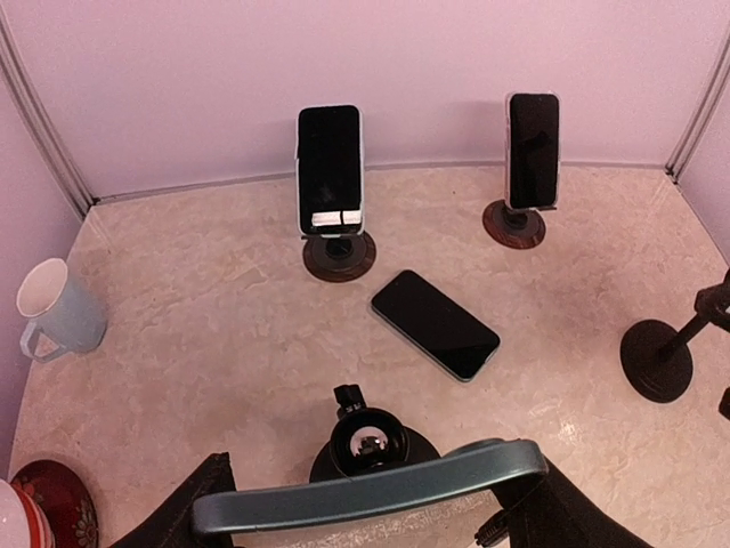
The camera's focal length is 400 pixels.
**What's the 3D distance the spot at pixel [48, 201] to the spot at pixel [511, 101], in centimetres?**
~72.2cm

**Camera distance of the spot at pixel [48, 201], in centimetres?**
~52.9cm

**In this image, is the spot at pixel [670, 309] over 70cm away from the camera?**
no

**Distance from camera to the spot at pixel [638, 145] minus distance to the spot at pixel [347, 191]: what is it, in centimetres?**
~20.0cm

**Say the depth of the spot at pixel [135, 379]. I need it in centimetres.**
~41.2cm

